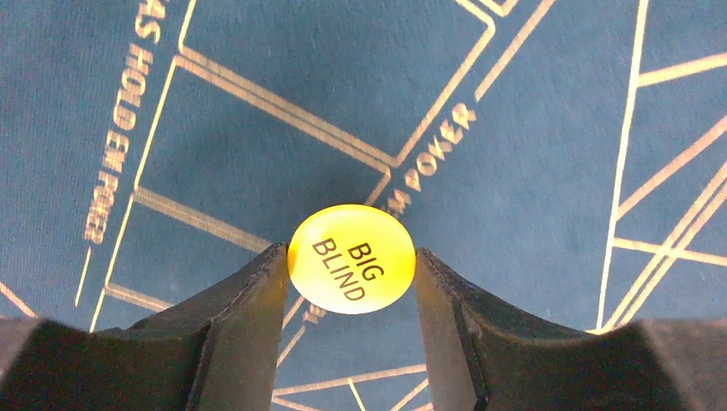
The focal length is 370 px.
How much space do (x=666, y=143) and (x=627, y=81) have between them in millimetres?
35

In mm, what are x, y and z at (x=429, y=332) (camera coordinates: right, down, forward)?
(24, 41, 123)

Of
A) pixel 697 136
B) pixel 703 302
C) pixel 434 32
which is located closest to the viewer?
pixel 434 32

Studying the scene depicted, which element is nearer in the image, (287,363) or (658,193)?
(658,193)

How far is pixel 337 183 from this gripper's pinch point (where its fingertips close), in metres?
0.03

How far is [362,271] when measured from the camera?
0.14m

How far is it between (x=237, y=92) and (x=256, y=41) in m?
0.02

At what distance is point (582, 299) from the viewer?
0.626 feet

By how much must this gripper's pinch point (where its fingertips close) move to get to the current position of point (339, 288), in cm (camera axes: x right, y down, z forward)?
(-0.5, 1.4, 0.0)

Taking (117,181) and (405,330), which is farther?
(405,330)

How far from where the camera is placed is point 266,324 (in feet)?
0.38

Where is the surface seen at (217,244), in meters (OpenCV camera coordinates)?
(-0.064, 0.016, 0.169)

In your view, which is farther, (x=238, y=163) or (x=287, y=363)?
(x=287, y=363)

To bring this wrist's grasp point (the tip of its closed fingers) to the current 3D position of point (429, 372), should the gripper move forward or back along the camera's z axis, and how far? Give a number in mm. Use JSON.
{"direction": "back", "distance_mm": 27}

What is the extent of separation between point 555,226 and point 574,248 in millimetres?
18

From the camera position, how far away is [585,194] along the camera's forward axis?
0.514 ft

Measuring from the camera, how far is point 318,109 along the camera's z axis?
0.14 meters

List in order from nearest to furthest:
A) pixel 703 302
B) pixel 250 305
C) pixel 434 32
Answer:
1. pixel 250 305
2. pixel 434 32
3. pixel 703 302

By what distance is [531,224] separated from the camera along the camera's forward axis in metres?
0.17

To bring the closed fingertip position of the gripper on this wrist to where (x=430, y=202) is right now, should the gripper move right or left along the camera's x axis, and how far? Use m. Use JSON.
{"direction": "right", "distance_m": 0.034}

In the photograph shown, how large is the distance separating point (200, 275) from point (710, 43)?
0.22 meters

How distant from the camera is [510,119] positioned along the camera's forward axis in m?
0.14

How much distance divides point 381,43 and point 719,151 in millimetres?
142

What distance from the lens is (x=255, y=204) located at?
15.7cm

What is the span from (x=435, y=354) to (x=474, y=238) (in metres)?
0.07

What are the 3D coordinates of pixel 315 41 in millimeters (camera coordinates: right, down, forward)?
(-14, -56, 124)

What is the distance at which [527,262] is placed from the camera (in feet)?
0.58
